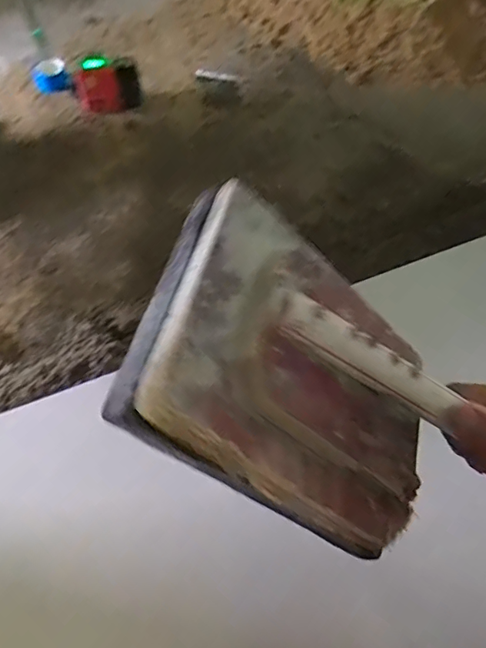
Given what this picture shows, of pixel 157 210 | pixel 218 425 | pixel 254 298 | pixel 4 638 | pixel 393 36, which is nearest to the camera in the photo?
pixel 218 425

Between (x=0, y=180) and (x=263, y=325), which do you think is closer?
(x=263, y=325)

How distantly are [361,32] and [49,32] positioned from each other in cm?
84.8

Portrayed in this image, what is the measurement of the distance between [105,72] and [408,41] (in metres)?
0.710

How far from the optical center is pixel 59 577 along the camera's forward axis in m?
0.721

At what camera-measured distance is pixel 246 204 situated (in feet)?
1.018

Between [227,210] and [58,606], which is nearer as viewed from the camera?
[227,210]

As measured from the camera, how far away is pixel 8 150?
1.080 meters

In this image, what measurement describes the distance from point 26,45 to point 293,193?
2.723 ft

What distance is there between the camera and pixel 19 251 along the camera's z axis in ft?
3.009

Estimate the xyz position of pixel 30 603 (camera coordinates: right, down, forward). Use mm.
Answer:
(-304, 399, 714)

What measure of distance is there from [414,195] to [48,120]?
81.4 centimetres

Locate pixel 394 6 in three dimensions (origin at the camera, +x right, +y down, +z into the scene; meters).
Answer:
(0.351, -0.736, 1.160)

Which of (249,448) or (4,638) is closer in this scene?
(249,448)

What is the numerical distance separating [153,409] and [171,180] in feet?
2.961

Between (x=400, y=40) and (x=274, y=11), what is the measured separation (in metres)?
0.337

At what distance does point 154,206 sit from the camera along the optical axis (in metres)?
1.079

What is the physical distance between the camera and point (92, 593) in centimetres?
72.4

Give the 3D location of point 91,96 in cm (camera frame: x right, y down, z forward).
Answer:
(-32.8, -49.3, 108.4)

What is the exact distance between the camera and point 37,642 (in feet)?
2.319

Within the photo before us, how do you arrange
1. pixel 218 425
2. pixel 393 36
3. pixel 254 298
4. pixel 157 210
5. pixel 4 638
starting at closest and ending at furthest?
pixel 218 425 < pixel 254 298 < pixel 4 638 < pixel 157 210 < pixel 393 36

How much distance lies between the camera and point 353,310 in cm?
31.9

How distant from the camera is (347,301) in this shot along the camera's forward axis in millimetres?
319
